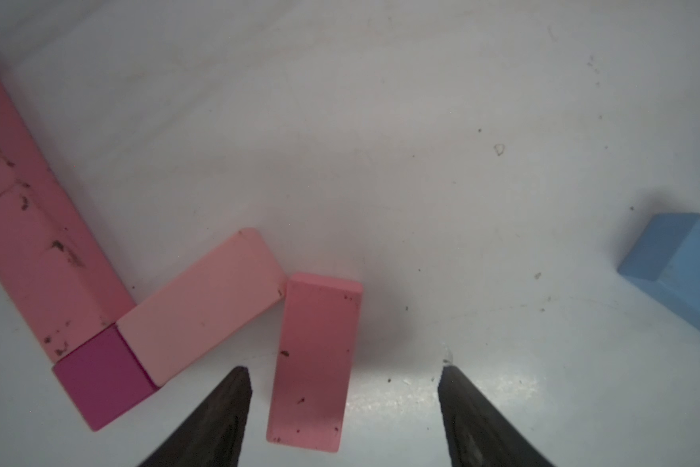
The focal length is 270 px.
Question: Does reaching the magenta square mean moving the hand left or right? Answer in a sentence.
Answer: To grasp the magenta square, the jaws have to slide left.

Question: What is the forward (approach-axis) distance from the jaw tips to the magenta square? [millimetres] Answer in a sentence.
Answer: The axial distance from the jaws to the magenta square is 6 millimeters.

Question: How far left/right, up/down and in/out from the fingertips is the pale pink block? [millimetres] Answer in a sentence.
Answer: Expressed in the hand's own frame, the displacement to the pale pink block is 54 millimeters left, 20 millimeters up and 16 millimeters forward.

